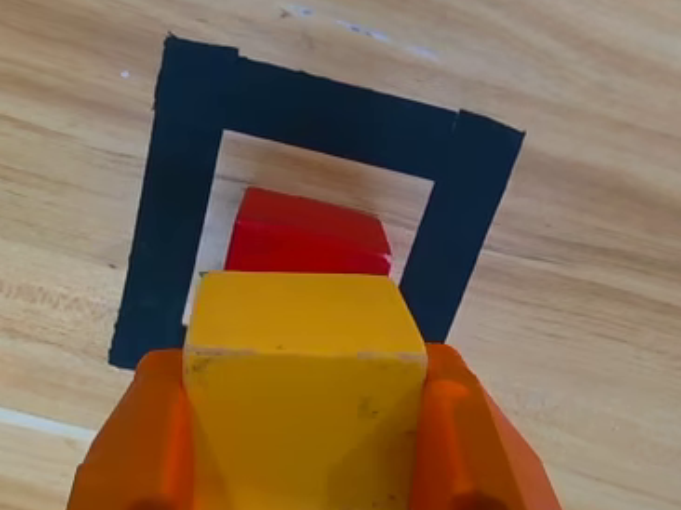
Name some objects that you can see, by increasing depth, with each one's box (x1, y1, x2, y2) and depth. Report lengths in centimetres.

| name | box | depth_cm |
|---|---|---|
| red block | [225, 188, 391, 275] | 17.9 |
| black tape square | [108, 37, 523, 369] | 20.3 |

